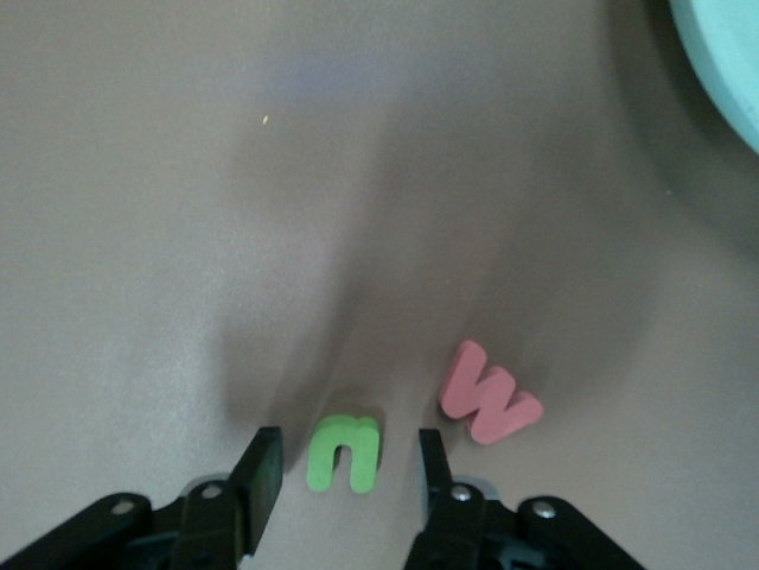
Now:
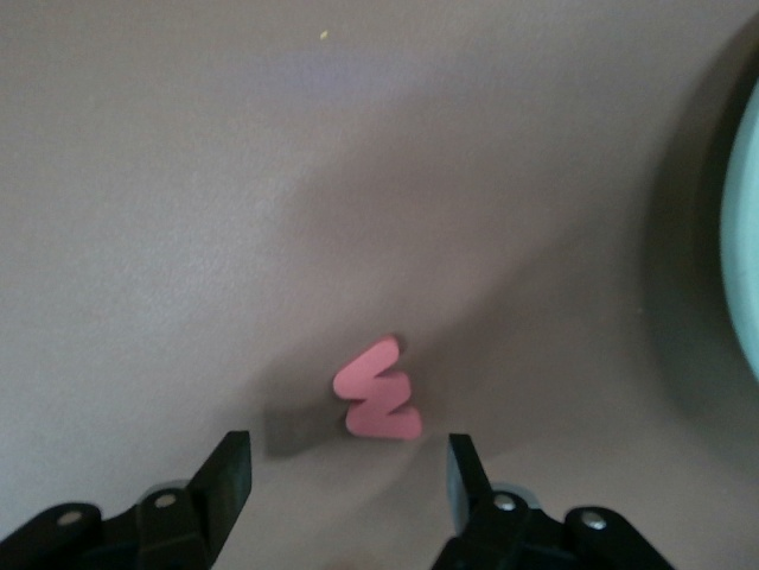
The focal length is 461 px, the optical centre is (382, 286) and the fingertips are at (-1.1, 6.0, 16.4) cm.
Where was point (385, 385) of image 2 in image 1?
[489, 386]
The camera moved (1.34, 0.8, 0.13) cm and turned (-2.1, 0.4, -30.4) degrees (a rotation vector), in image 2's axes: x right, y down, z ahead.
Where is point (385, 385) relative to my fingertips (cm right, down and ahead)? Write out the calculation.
In image 1: (489, 386)
Lens distortion: small
Without the rotation = (489, 386) rotated by (2.1, -0.4, 30.4) degrees = (425, 408)
Disparity in x = 425 - 385 = 40 px
Pixels from centre = 425 - 382 = 43 px
Depth = (focal length * move right - pixels from centre * move ahead) / disparity = (461 * 1.34 - 43 * 0.13) / 40 = (617.74 - 5.59) / 40 = 612.15 / 40 = 15.3 cm
Right of the camera = (x - centre x) * depth / focal length = (385 - 382) * 15.3 / 461 = 0.1 cm
Down from the camera = (y - centre y) * depth / focal length = (385 - 286) * 15.3 / 461 = 3.3 cm
Offset = (right, down, depth) - fingertips = (0.1, 3.3, 15.3) - (-1.1, 6.0, 16.4) = (1.2, -2.7, -1.1) cm
Between the fingers? no
